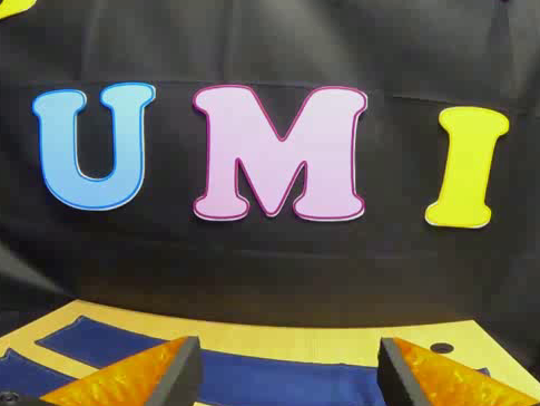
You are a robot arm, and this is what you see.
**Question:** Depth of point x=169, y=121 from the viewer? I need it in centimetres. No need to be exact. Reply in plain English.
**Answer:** 71 centimetres, roughly.

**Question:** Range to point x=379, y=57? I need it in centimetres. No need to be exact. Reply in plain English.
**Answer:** 67 centimetres or so.

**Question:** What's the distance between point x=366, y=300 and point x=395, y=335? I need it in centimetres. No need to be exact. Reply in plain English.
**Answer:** Around 13 centimetres.

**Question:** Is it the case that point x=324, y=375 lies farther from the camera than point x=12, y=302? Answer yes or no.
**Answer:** no

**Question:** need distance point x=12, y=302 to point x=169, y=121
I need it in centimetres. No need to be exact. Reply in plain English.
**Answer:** The distance is about 77 centimetres.

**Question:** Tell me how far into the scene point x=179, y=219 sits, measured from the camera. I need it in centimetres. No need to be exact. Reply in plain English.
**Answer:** Depth: 77 centimetres.

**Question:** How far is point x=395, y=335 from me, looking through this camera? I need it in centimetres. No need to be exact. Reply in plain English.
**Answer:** 77 centimetres.

